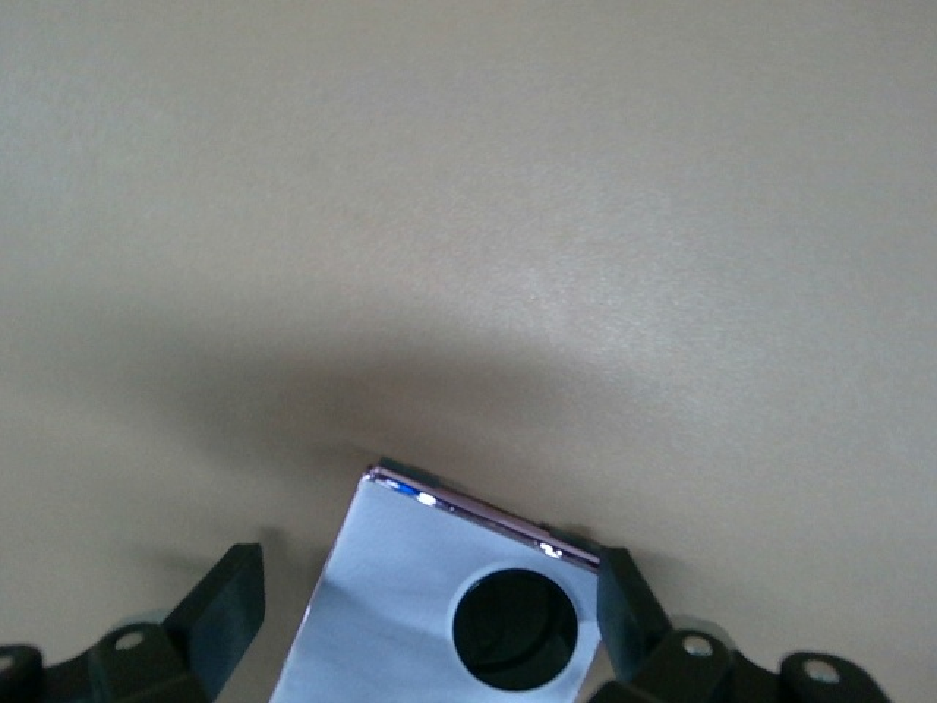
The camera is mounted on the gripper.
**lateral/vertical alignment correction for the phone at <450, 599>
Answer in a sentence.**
Adjust 0.005 m right and 0.002 m down.

